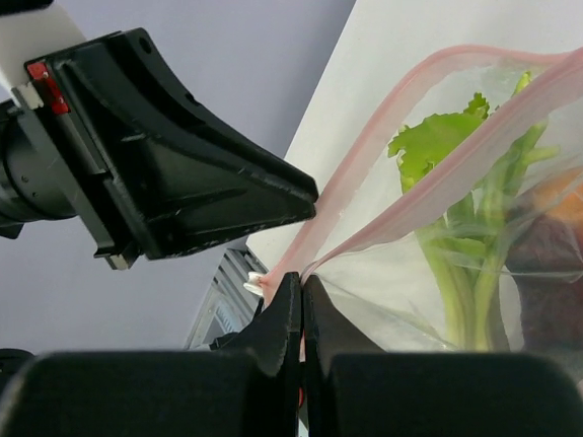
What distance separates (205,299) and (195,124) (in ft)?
2.33

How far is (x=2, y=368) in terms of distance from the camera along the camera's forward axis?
0.40 meters

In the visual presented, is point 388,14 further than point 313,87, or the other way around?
point 313,87

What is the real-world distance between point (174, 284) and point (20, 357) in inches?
15.67

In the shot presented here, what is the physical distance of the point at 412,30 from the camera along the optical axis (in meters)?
0.57

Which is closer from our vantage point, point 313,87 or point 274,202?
point 274,202

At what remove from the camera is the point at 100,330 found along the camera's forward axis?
76.9 cm

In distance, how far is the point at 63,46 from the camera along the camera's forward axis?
0.607 feet

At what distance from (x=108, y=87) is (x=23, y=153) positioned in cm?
5.6

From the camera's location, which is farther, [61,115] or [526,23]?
[526,23]

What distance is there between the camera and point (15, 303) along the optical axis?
0.67 metres

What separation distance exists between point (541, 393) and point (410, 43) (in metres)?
0.62

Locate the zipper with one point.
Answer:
(484, 52)

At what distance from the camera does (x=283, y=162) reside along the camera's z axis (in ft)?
0.68

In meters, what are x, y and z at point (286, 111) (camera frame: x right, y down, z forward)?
(-0.009, -0.204, 0.763)

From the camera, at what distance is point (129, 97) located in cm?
17.2

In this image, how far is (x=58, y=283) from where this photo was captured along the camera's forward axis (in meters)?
0.69

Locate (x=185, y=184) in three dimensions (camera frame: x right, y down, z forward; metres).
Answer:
(-0.049, -0.016, 0.187)
